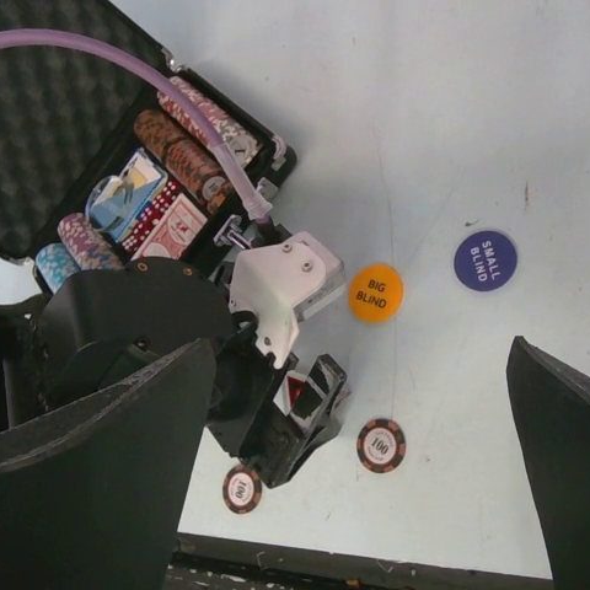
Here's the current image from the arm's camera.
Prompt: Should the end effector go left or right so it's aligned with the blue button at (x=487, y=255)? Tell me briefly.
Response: That's right.

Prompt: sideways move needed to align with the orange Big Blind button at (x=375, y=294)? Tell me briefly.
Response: For the orange Big Blind button at (x=375, y=294): 0.012 metres to the right.

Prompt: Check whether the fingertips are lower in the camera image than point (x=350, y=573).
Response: No.

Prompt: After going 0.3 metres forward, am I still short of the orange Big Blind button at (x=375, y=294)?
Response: no

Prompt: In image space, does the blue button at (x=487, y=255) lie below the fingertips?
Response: No.

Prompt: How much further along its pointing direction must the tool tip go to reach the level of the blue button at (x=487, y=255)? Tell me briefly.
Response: Something like 0.197 metres.

